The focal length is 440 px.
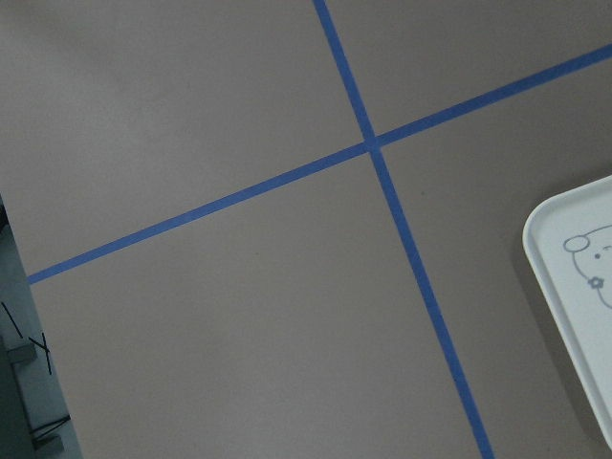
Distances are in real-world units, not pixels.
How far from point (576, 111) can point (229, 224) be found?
30.5cm

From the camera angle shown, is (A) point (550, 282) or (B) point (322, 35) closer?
(A) point (550, 282)

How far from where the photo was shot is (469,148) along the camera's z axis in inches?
14.42

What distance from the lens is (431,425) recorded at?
1.243 feet

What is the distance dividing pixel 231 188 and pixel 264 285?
9.6cm

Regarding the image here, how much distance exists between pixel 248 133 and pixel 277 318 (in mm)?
175

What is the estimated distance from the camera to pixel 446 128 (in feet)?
1.22

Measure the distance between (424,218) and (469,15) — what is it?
170mm

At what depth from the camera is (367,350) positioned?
39.1cm

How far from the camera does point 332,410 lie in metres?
0.40

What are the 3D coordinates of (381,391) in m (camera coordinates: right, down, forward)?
(0.065, 0.140, 0.389)

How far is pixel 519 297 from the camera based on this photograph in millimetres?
359

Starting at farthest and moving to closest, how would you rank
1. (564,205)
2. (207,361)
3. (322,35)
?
(207,361) > (322,35) > (564,205)

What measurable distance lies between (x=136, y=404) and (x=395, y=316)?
278mm

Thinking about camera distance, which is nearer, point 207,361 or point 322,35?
point 322,35

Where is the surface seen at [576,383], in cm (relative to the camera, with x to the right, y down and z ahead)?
(21.3, 12.0, 35.0)

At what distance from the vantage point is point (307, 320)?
1.327 ft

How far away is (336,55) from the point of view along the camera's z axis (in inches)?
15.46

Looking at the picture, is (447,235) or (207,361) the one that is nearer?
(447,235)

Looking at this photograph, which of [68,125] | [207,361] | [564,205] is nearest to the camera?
[564,205]

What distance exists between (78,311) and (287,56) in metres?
0.33

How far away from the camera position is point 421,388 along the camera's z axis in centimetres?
38.0

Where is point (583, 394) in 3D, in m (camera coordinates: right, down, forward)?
(0.219, 0.128, 0.349)
